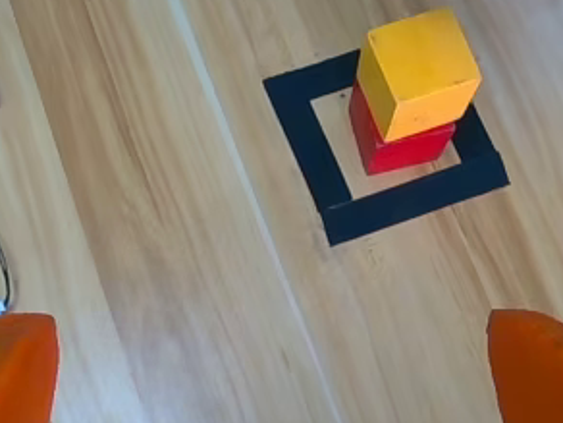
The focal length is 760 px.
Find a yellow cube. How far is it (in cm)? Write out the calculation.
Location: (419, 76)
Endpoints: (364, 92), (472, 56)
Size in the image = sqrt((472 - 364)^2 + (92 - 56)^2) = 114 px
Real size ≈ 5.0 cm
Distance = focal length * real size / size in the image = 760 * 5.0 / 114 = 33.3 cm
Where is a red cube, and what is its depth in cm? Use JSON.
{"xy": [419, 149], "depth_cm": 38.4}
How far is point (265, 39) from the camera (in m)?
0.42
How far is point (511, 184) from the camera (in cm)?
40.2
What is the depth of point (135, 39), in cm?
42.4
